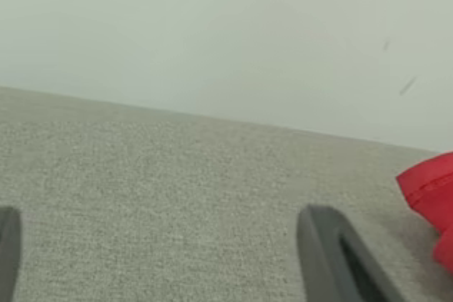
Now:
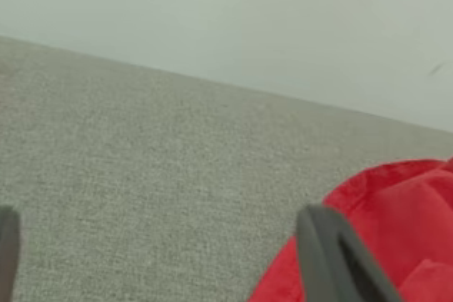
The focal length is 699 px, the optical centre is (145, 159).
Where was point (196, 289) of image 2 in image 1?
out of view
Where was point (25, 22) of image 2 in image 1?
out of view
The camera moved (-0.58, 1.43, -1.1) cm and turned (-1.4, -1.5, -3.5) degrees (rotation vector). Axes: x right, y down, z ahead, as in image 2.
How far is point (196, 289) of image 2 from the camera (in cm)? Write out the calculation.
In image 1: out of view, so can't triangulate
Depth by eye ≈ 26.1 cm
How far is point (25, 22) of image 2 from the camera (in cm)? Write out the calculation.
In image 1: out of view, so can't triangulate
Depth by eye ≈ 61.8 cm
